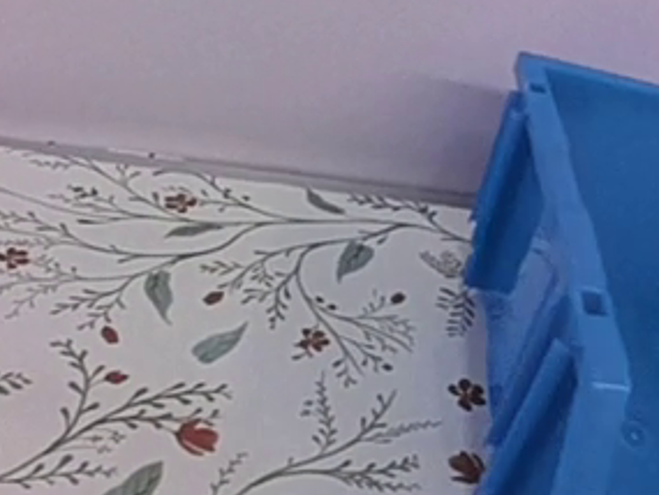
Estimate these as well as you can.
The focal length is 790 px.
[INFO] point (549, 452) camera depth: 8.8 in
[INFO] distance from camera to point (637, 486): 11.7 in
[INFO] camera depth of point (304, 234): 15.7 in
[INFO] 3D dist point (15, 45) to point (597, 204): 12.7 in
